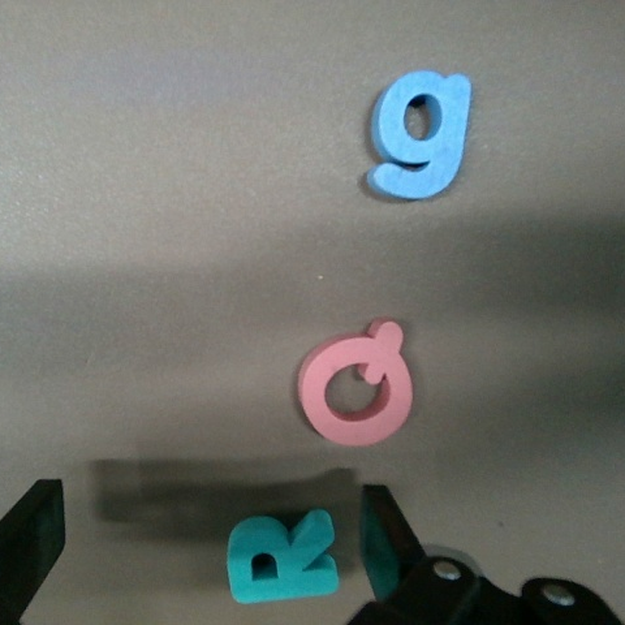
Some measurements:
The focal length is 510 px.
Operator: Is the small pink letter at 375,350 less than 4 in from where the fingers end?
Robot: Yes
